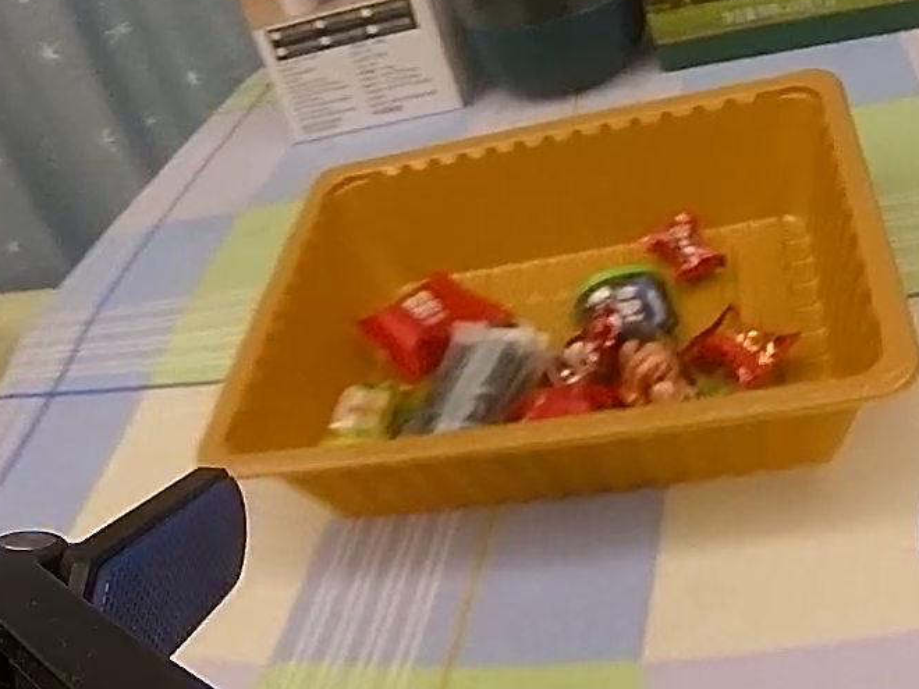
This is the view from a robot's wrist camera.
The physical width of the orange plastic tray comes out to 27.5 cm.
